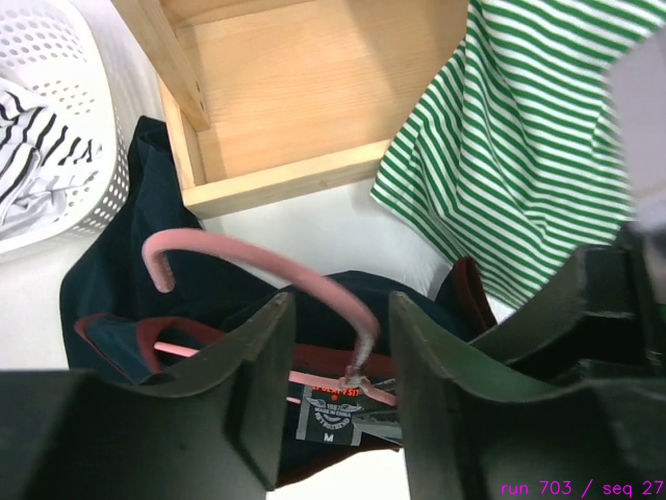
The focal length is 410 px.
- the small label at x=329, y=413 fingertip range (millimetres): 166
